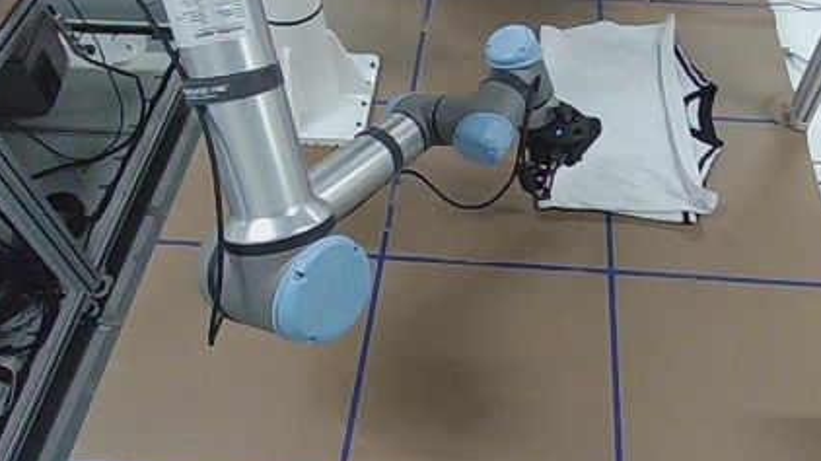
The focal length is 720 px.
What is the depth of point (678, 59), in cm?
155.2
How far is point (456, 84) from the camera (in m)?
1.511
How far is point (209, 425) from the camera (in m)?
1.071
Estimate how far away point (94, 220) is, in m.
2.222
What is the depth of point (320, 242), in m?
0.722
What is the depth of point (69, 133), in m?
2.454
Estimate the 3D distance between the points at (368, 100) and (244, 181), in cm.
81.6
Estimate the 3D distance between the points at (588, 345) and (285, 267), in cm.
58.9
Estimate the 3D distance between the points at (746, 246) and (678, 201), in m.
0.144
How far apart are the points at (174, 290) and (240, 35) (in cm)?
68.7
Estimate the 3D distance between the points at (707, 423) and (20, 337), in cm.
184.0
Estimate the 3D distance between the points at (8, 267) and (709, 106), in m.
1.926
